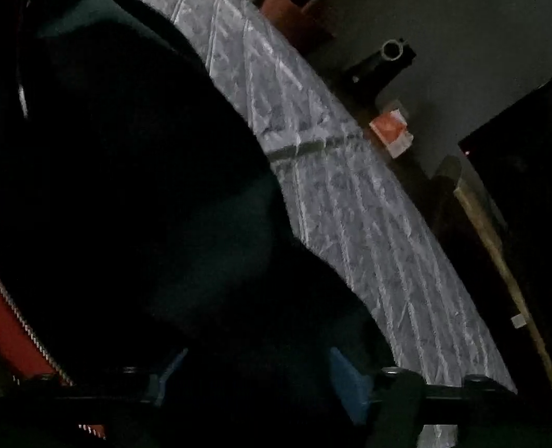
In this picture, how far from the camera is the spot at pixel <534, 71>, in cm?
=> 82.6cm
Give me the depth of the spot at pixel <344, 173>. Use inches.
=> 16.4in
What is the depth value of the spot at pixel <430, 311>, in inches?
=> 16.0in
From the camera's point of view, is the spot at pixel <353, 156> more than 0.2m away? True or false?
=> true
